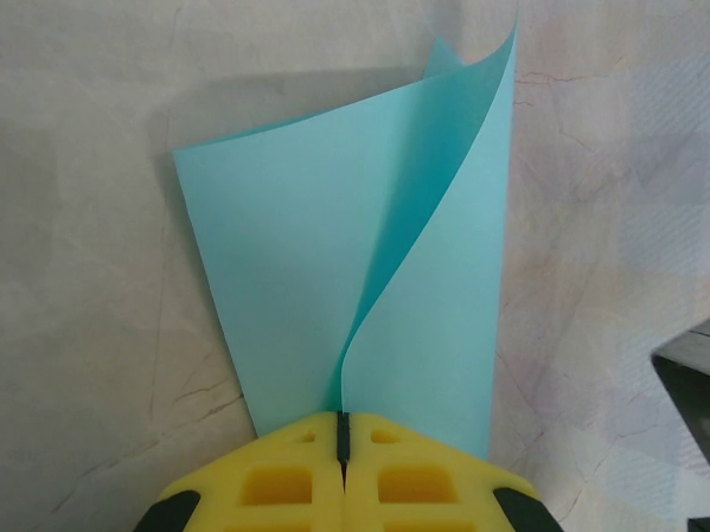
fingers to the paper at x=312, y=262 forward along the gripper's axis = 0.2 in
